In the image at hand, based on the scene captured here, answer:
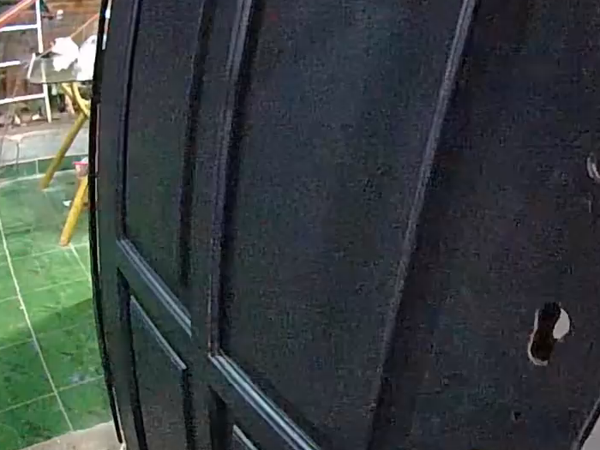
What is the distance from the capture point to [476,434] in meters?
0.293

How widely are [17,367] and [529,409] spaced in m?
1.689

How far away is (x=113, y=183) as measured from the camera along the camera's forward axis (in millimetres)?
817

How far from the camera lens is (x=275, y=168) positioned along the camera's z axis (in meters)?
0.439

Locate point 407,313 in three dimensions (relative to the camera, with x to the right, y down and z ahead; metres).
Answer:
(0.070, 0.057, 0.336)

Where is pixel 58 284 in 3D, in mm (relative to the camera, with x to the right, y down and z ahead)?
(-1010, 202, 2010)

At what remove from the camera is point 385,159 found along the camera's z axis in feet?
1.098

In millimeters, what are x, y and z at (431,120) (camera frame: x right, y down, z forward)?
(74, -62, 299)

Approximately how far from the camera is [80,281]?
6.812 ft

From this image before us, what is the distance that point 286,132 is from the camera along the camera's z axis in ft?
1.378

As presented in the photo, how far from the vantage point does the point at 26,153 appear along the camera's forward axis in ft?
9.463

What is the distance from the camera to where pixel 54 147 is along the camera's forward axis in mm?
2893

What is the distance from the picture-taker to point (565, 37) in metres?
0.220
